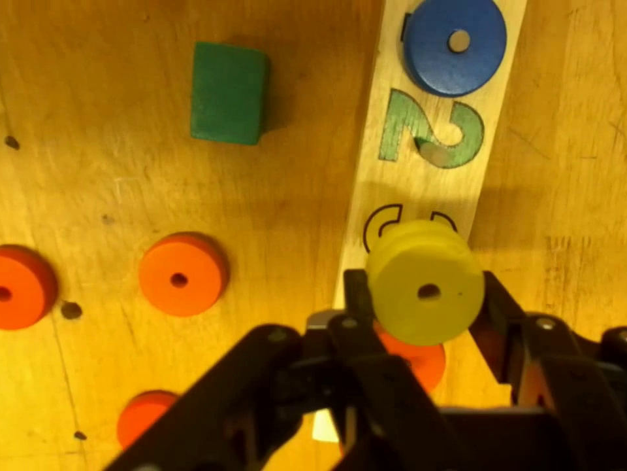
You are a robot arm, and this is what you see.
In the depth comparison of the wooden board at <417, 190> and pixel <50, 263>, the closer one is the wooden board at <417, 190>.
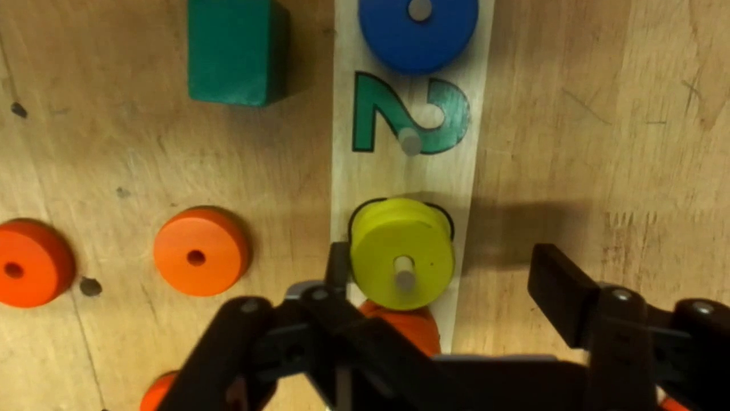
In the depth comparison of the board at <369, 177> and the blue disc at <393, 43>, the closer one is the blue disc.
